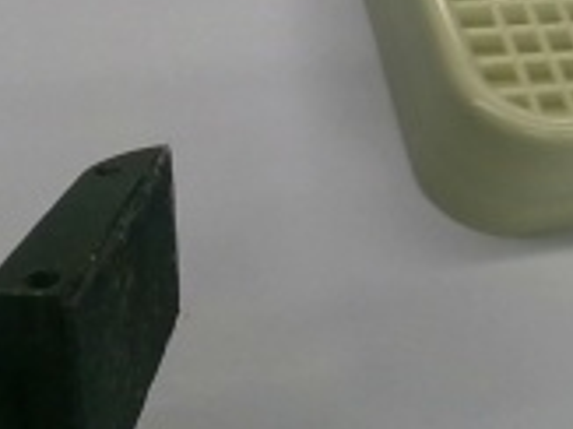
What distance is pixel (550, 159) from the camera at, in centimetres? 15.0
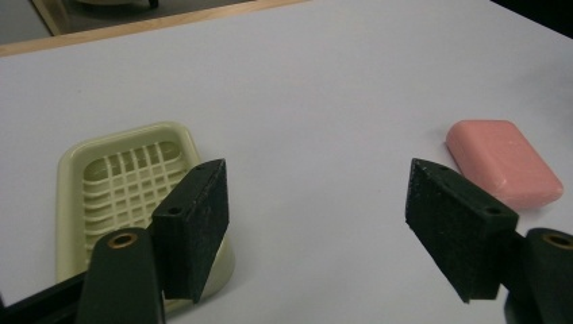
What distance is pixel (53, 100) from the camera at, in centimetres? 26.7
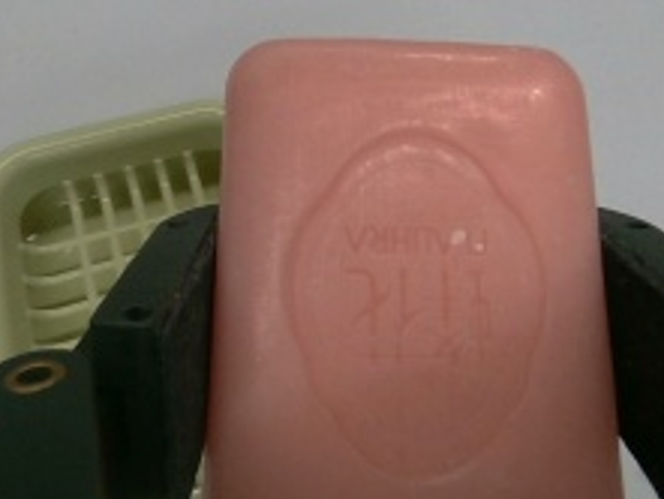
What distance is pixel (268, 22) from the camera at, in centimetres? 23.9
